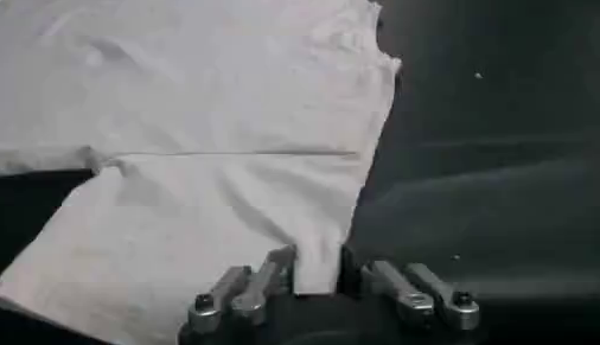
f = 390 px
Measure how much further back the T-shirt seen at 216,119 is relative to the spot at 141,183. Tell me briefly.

The T-shirt seen at 216,119 is farther by 0.052 meters.

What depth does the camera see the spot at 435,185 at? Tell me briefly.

Approximately 0.248 meters.

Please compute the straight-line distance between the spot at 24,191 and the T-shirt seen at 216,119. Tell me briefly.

Looks like 0.147 meters.

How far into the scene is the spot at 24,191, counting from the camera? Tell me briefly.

Close to 0.275 meters.

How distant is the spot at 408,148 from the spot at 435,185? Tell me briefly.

approx 0.038 meters

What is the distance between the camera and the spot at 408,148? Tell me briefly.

The camera is 0.275 meters from the spot at 408,148.

